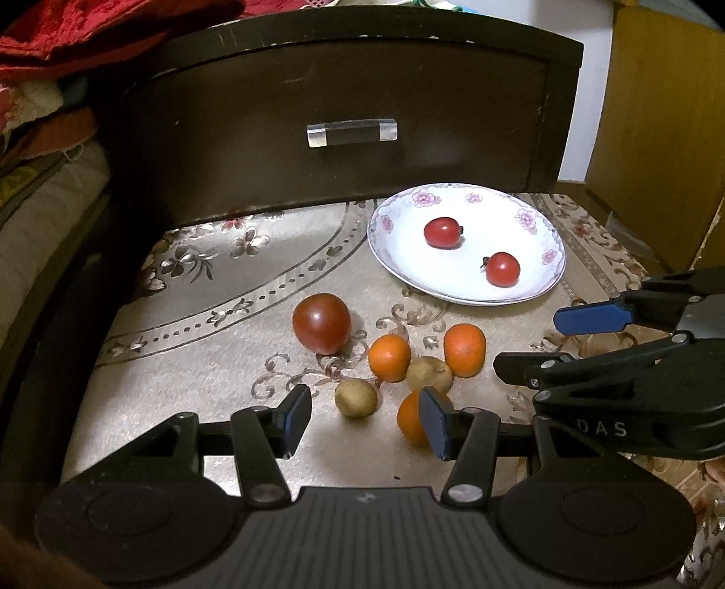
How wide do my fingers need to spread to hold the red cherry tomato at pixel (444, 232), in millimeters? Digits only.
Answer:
35
